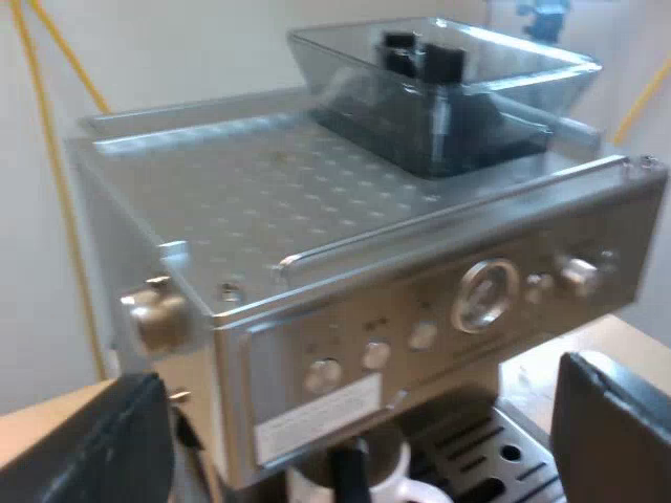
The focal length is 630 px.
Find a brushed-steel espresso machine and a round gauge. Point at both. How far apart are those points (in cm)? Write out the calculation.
Brushed-steel espresso machine: at (329, 259), depth: about 27.9 cm
Round gauge: at (490, 285), depth: about 34.0 cm
Gap in the image plane: about 8.5 cm
Depth gap = 34.0 - 27.9 = 6.1 cm
Straight-line distance = sqrt(gap in the image plane^2 + depth gap^2) = sqrt(8.5^2 + 6.1^2) = 10.5 cm
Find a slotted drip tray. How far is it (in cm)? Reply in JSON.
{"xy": [480, 458], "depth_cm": 53.4}
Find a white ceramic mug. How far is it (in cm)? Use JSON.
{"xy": [396, 487], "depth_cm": 40.1}
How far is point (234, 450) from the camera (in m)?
0.283
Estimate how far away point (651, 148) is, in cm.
135.1
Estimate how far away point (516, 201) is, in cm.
34.5
